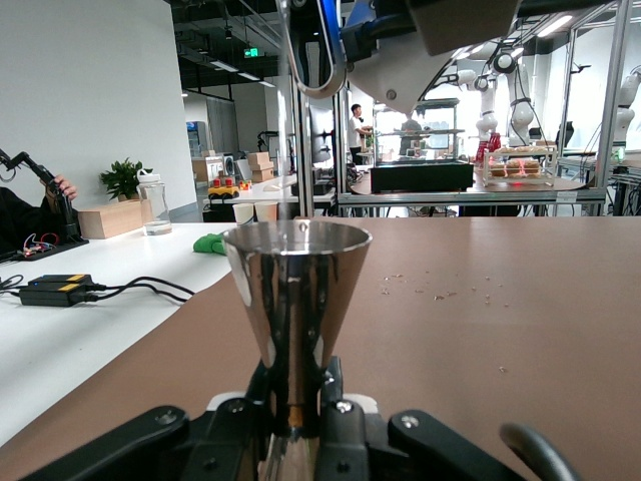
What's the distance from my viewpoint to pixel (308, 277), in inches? 4.6in
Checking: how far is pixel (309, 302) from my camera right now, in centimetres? 12.1cm
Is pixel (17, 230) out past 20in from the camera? Yes
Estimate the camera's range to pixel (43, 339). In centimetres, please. 58.0cm
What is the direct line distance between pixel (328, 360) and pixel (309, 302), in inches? 1.2in
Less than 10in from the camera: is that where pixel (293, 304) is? Yes
